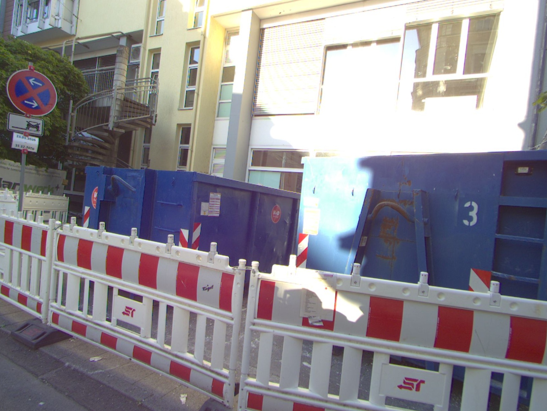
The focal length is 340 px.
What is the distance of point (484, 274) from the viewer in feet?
9.45

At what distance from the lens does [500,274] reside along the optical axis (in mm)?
2968

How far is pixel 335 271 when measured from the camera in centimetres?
377

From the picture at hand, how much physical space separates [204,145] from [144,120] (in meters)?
2.50

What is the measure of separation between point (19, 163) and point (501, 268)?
11.3m

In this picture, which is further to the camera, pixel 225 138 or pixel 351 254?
pixel 225 138

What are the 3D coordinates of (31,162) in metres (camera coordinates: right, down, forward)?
(-7.29, -1.23, 9.80)

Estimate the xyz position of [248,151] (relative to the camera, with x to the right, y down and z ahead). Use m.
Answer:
(-0.90, -1.82, 11.80)

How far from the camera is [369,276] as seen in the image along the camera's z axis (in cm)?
354

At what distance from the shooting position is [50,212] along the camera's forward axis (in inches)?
367

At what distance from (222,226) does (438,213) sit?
254cm

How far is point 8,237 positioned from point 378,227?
158 inches

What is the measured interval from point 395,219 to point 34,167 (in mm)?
10705

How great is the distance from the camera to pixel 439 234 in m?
3.18

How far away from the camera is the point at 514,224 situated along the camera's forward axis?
297 cm

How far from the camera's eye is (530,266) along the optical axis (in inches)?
113

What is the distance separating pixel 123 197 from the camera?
4.64m

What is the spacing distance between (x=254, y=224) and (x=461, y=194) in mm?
2760

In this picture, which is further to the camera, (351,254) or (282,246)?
(282,246)

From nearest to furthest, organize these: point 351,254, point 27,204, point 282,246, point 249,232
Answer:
point 351,254
point 249,232
point 282,246
point 27,204

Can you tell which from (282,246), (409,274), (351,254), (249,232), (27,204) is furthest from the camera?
(27,204)

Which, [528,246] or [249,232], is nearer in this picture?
[528,246]

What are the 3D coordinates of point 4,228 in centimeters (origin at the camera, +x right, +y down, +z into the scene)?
(-305, 25, 366)
